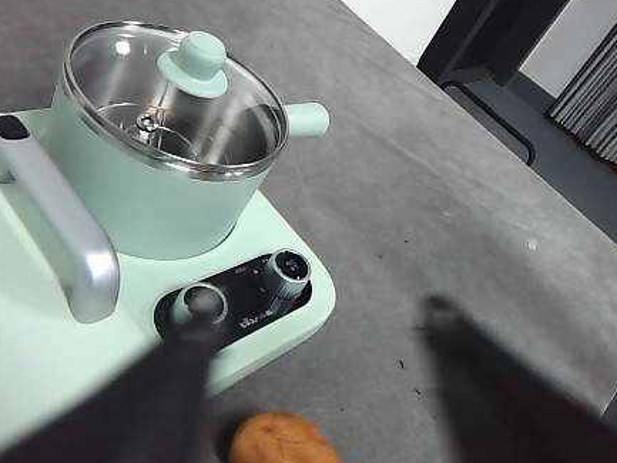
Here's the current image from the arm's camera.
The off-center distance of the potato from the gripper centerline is 2.2 centimeters left.
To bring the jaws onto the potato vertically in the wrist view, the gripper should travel 23.7 centimeters down.
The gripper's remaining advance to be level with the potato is 20.0 centimeters.
